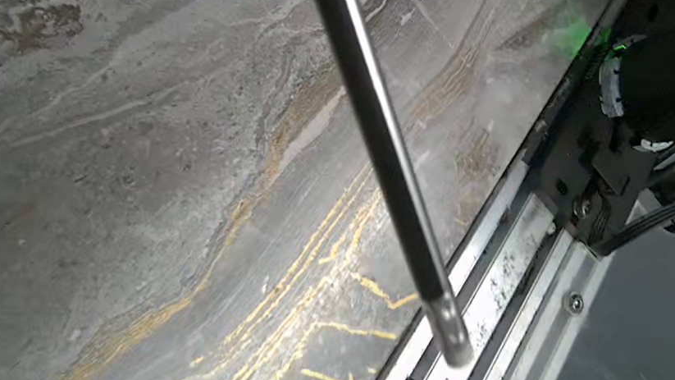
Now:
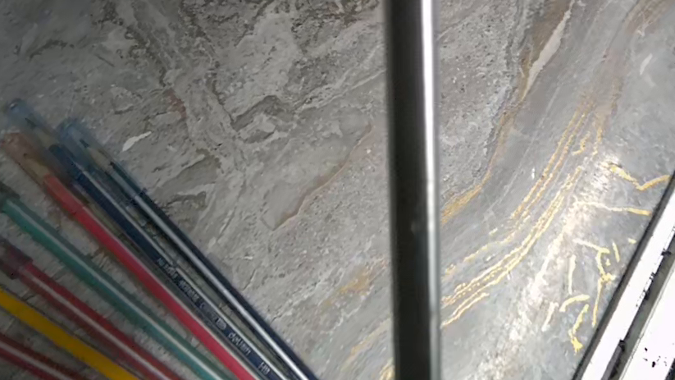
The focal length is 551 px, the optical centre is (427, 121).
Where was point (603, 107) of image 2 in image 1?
[366, 206]
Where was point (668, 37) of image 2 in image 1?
[449, 134]
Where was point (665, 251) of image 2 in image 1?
out of view
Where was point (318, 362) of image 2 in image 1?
out of view
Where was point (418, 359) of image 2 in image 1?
moved
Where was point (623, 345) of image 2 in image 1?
out of view
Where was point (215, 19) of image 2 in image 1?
out of view
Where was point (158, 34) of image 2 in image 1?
out of view
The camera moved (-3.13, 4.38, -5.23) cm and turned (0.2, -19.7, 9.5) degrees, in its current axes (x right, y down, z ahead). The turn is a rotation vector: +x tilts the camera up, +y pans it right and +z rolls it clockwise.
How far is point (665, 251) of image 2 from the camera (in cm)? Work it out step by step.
Same point in image 1: out of view, so can't triangulate
Depth ≈ 29.8 cm
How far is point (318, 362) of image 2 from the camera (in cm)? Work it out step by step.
Same point in image 1: out of view, so can't triangulate
Depth ≈ 25.9 cm
